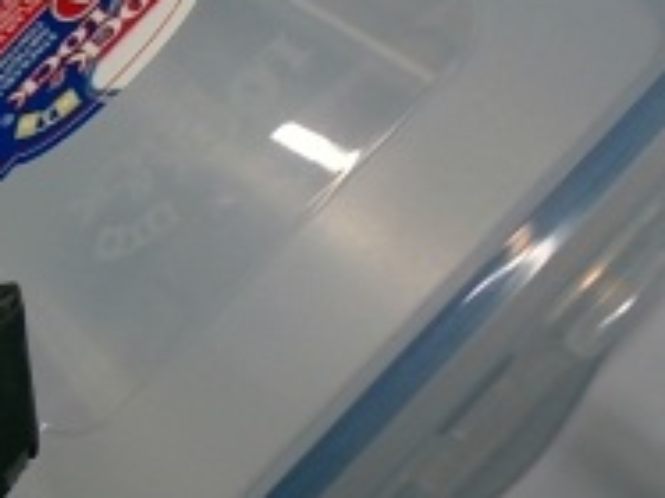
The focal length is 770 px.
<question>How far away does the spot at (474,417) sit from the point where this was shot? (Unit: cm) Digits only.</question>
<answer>14.7</answer>
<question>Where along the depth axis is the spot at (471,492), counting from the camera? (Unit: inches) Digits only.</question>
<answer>5.7</answer>
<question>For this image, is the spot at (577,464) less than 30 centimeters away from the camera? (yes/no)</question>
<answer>Yes</answer>
